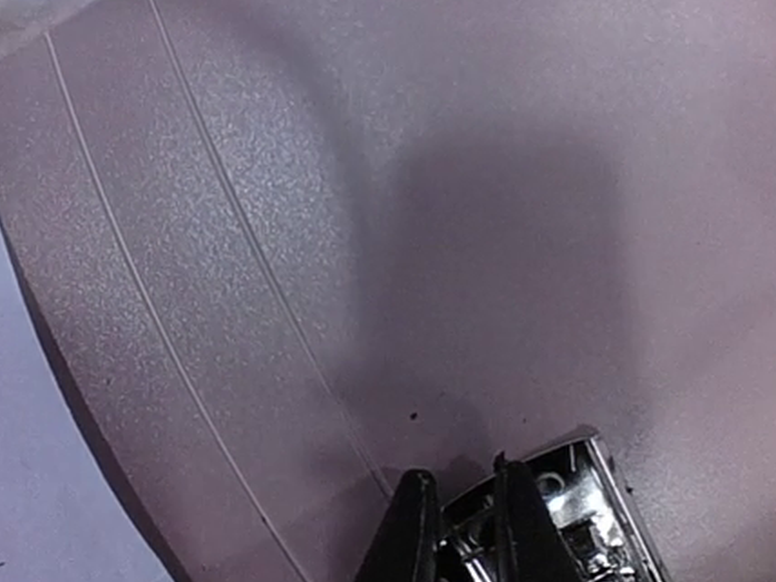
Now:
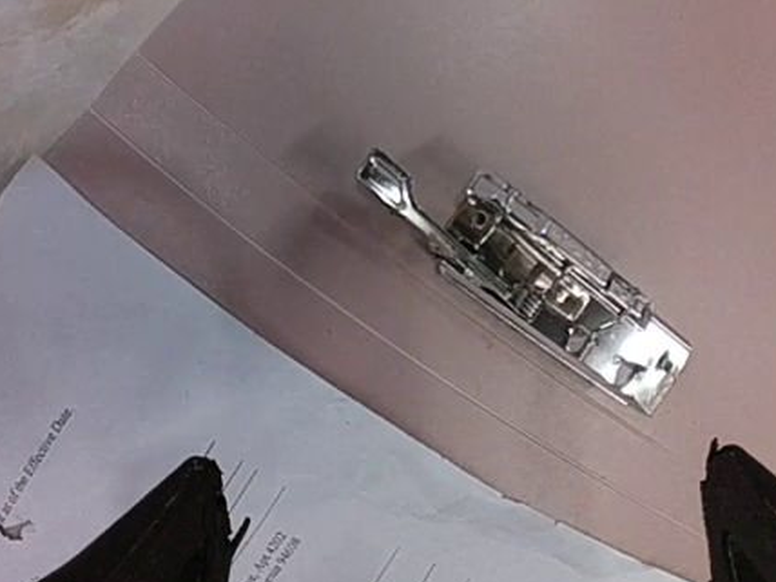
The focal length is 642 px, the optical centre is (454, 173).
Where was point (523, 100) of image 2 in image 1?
[513, 386]
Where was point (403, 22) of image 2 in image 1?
[297, 212]
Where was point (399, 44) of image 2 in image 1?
[282, 255]
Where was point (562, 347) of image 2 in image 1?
out of view
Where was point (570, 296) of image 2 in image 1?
out of view
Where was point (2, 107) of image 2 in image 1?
out of view
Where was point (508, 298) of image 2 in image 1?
out of view
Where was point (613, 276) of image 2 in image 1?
out of view
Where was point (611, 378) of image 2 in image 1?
out of view
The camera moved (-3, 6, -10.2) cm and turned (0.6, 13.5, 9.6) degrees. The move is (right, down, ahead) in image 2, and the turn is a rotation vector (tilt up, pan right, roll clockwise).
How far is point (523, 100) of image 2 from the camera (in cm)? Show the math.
Same point in image 1: (513, 386)
Lens distortion: too large to triangulate
Depth ≈ 20.4 cm
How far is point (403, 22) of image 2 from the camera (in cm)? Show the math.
Same point in image 1: (297, 212)
Lens distortion: small
With the camera's turn undone = (297, 212) rotated by (-0.6, -13.5, -9.6) degrees = (135, 264)
Shift in x = 135 - 403 = -268 px
Pixels from centre = 135 - 454 = -319 px
Depth = (focal length * move right - pixels from centre * move ahead) / shift = (642 * (-3) - (-319) * (-10.2)) / (-268) = (-1926 - 3253.8) / (-268) = -5179.8 / (-268) = 19.3 cm
